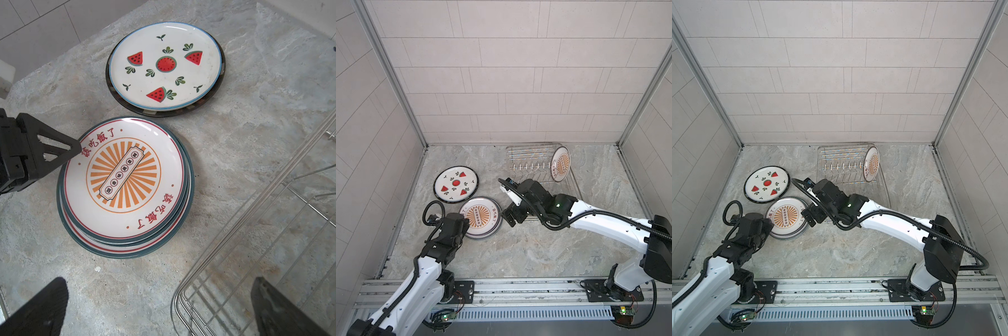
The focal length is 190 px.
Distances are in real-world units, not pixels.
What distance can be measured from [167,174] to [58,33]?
0.449m

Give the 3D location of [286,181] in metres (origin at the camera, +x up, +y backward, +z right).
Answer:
(-0.020, -0.301, 0.179)

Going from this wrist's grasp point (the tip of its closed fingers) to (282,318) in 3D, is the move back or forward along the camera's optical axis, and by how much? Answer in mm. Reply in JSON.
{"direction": "back", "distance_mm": 22}

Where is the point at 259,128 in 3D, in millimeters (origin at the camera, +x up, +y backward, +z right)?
(61, -338, 154)

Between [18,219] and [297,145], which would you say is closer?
[18,219]

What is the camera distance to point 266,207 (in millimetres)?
284

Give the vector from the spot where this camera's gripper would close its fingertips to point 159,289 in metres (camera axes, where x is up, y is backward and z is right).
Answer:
(-0.097, -0.153, -0.004)

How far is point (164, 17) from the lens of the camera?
0.464 meters

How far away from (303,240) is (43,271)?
368 millimetres

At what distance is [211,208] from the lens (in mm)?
286

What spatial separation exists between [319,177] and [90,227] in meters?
0.343

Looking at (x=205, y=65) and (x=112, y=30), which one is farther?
(x=112, y=30)

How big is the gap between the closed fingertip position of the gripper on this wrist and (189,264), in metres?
0.183

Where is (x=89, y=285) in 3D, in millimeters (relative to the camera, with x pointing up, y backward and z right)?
(-153, -246, -110)

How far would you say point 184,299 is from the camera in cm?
23.7

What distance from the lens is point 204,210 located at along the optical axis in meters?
0.285

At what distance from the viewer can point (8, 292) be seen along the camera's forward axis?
242 mm

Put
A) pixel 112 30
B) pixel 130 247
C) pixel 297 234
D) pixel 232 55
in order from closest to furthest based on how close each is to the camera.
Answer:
pixel 130 247
pixel 297 234
pixel 232 55
pixel 112 30

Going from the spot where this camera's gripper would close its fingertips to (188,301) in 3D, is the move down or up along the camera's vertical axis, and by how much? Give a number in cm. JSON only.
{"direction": "down", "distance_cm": 10.4}

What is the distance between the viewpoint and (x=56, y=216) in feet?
0.931

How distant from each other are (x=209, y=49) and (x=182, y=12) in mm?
165

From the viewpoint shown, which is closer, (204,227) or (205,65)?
(204,227)

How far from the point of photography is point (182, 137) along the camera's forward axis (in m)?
0.335

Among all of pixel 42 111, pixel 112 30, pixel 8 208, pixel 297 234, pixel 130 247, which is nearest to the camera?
pixel 130 247

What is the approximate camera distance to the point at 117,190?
0.268 metres

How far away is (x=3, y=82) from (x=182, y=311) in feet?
1.060

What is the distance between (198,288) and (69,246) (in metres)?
0.192
